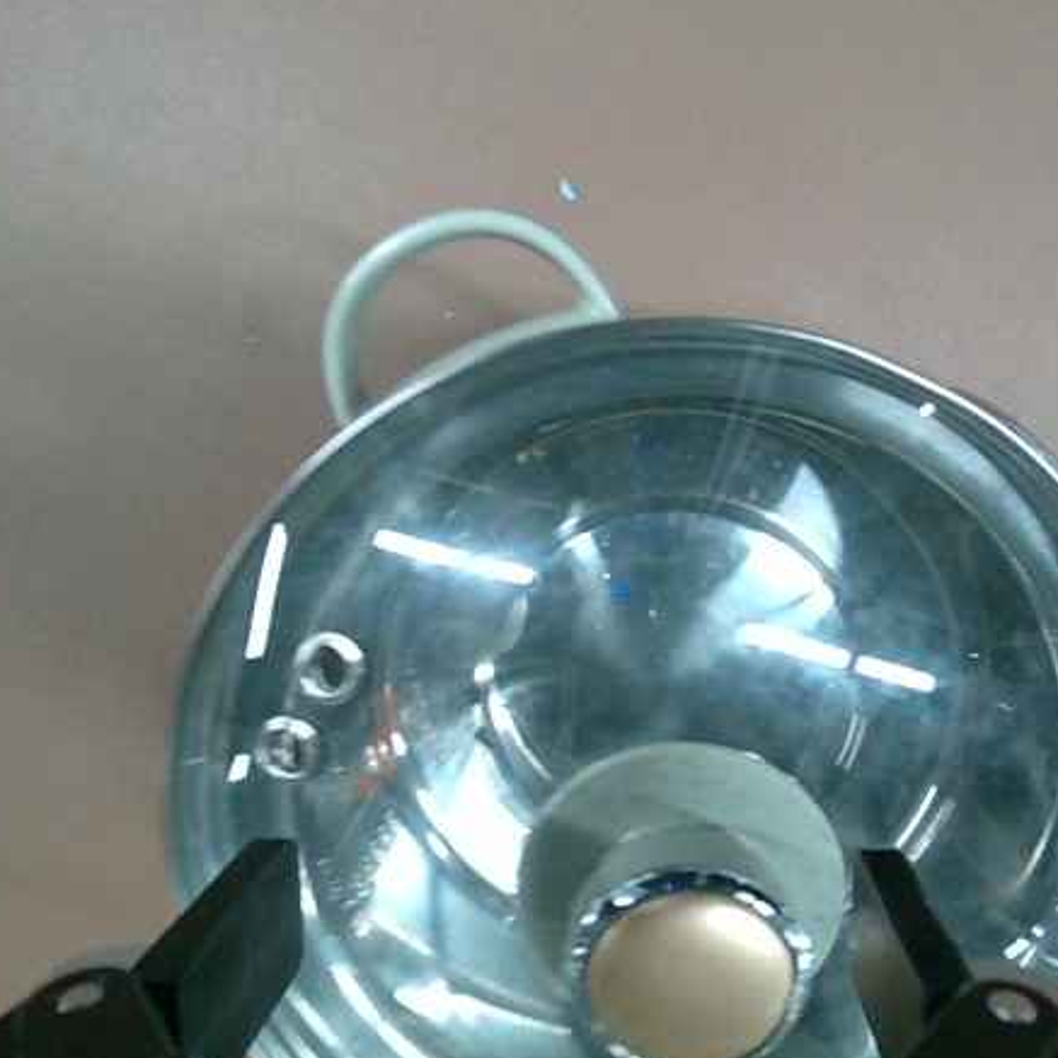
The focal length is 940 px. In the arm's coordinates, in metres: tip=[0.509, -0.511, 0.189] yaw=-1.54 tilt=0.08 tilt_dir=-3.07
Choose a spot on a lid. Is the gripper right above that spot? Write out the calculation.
Lid: pixel (492, 582)
Going straight down, the gripper lands at: (578, 897)
Error right in the picture ≈ -0.024 m
Error up in the picture ≈ 0.042 m
Picture right, in the arm's axes = (cos(yaw), sin(yaw)) = (cos(-1.54), sin(-1.54)) = (0.031, -1.000)
Picture up, in the arm's axes = (-sin(yaw), cos(yaw)) = (1.000, 0.031)
Move = error right * picture right + error up * picture up = -0.024 * (0.031, -1.000) + 0.042 * (1.000, 0.031) = (0.041, 0.025) m
New position = tip + move = (0.509, -0.511) + (0.041, 0.025) = (0.550, -0.486) m
Length of the move = sqrt(0.041^2 + 0.025^2) = 0.048 m
Lined up (within 0.02 m)? 0.048 >= 0.02, so no
